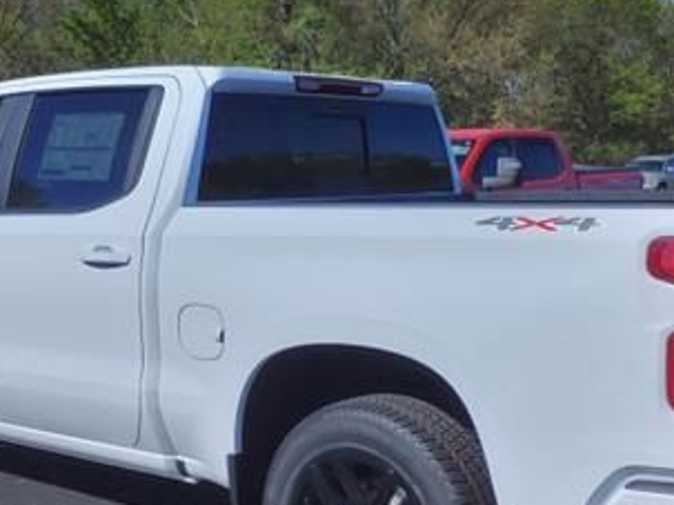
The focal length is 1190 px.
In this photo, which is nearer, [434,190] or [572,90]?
[434,190]

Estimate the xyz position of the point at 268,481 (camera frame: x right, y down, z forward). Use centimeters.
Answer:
(-23, 76, 394)

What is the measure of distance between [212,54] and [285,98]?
2902 centimetres

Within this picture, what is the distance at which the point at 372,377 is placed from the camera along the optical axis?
393 cm

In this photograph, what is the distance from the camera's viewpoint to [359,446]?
363 cm

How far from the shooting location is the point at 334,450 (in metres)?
3.71

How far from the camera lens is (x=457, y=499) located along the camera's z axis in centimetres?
340

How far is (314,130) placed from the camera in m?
4.90

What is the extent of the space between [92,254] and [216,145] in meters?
0.61

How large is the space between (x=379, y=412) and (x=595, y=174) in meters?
14.8

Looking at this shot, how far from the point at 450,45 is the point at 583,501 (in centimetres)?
3234

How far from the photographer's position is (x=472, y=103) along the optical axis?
3499 centimetres

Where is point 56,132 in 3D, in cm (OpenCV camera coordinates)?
(-112, -48, 477)

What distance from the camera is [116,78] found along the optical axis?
4.61 meters

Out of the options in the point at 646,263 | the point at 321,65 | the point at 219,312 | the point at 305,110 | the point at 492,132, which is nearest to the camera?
the point at 646,263

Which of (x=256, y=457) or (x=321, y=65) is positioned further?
(x=321, y=65)

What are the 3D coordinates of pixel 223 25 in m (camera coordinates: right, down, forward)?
(-3.18, -6.35, 33.34)

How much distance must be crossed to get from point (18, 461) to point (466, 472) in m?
3.56

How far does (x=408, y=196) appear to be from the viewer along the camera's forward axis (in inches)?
204

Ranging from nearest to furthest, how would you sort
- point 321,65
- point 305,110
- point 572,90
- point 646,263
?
point 646,263
point 305,110
point 321,65
point 572,90

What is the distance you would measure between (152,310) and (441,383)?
1.15 m

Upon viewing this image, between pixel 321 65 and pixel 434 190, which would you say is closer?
pixel 434 190

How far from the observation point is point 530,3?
42000mm
